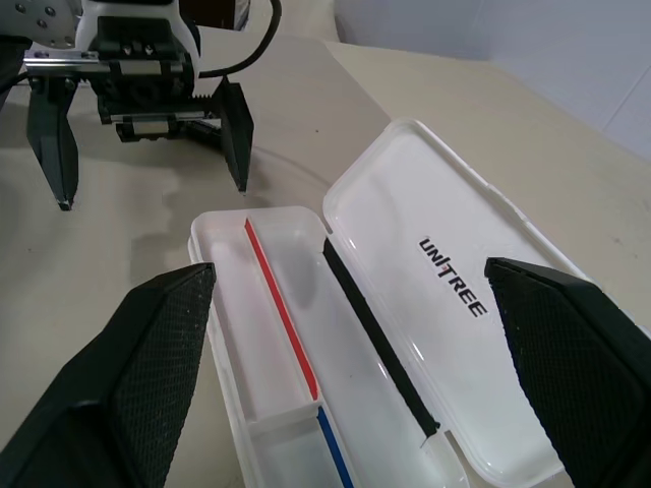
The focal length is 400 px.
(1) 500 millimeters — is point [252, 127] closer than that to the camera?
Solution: yes
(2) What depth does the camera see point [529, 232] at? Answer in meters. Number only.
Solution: 0.179
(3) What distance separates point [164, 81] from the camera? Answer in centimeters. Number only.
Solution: 21.7
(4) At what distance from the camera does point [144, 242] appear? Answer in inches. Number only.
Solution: 9.9
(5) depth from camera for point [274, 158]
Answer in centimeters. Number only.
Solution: 36.2
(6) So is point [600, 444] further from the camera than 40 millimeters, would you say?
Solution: yes
